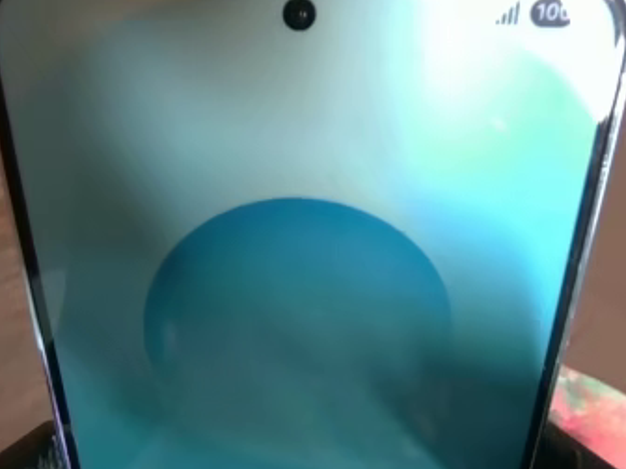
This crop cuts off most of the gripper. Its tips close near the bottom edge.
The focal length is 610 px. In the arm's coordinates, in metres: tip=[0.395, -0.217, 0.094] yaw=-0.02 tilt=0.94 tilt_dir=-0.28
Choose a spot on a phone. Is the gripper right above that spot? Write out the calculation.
Phone: at (308, 131)
Spot straight below the gripper: (296, 451)
Error right in the picture ≈ 0.003 m
Error up in the picture ≈ 0.054 m
Picture right, in the arm's axes = (cos(yaw), sin(yaw)) = (cos(-0.02), sin(-0.02)) = (1.000, -0.020)
Picture up, in the arm's axes = (-sin(yaw), cos(yaw)) = (0.020, 1.000)
Move = error right * picture right + error up * picture up = 0.003 * (1.000, -0.020) + 0.054 * (0.020, 1.000) = (0.004, 0.054) m
Target = tip + move = (0.395, -0.217) + (0.004, 0.054) = (0.399, -0.163) m
Length of the move = sqrt(0.004^2 + 0.054^2) = 0.054 m
Lined up (within 0.02 m)? 0.054 >= 0.02, so no
